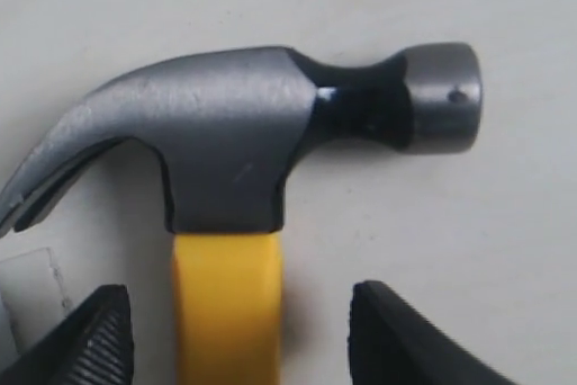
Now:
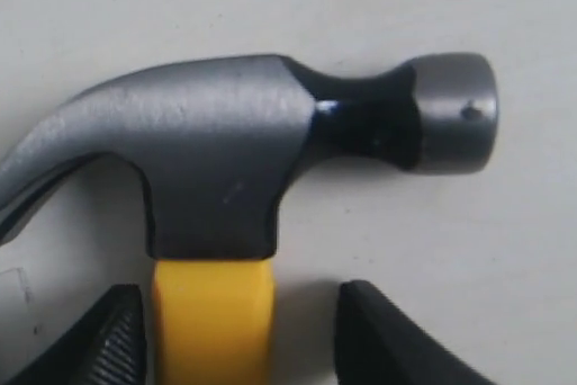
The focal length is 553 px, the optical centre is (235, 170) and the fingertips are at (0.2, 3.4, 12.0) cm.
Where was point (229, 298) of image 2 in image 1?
[241, 264]
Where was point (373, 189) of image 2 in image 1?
[372, 169]
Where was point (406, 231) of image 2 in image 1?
[402, 208]
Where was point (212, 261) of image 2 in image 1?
[225, 233]
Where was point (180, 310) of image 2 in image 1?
[197, 280]
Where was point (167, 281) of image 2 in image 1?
[185, 254]
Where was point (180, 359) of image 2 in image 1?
[197, 327]
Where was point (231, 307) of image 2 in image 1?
[243, 273]
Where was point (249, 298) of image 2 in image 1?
[259, 269]
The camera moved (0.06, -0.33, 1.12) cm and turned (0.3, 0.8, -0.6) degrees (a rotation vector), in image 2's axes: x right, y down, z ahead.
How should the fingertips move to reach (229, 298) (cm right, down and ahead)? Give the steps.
Same point in image 1: (241, 264)
Lens distortion: small
Corrected for the turn = (241, 264) rotated by (-0.3, -0.8, 0.6) degrees = (232, 267)
Disparity in y = 267 − 298 = -31 px
Pixels from centre = 267 − 170 = 97 px
Depth = (focal length × move down − pixels from centre × move ahead) / disparity = (553 × (-0.33) − 97 × 1.12) / (-31) = (-182.49 − 108.64) / (-31) = -291.13 / (-31) = 9.4 cm
Right of the camera = (x − centre x) × depth / focal length = (229 − 235) × 9.4 / 553 = -0.1 cm
Down from the camera = (y − centre y) × depth / focal length = (298 − 170) × 9.4 / 553 = 2.2 cm
From the fingertips = (right, down, depth) − fingertips = (-0.1, 2.2, 9.4) − (0.2, 3.4, 12.0) = (-0.3, -1.2, -2.6) cm
Between the fingers? no
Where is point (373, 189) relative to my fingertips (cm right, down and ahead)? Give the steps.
Same point in image 1: (372, 169)
Lens distortion: small
Corrected for the turn = (372, 169) rotated by (-0.3, -0.8, 0.6) degrees = (364, 173)
Disparity in y = 173 − 189 = -16 px
Pixels from centre = 173 − 170 = 3 px
Depth = (focal length × move down − pixels from centre × move ahead) / disparity = (553 × (-0.33) − 3 × 1.12) / (-16) = (-182.49 − 3.36) / (-16) = -185.85 / (-16) = 11.6 cm
Right of the camera = (x − centre x) × depth / focal length = (373 − 235) × 11.6 / 553 = 2.9 cm
Down from the camera = (y − centre y) × depth / focal length = (189 − 170) × 11.6 / 553 = 0.4 cm
From the fingertips = (right, down, depth) − fingertips = (2.9, 0.4, 11.6) − (0.2, 3.4, 12.0) = (2.7, -3.0, -0.4) cm
Between the fingers? no
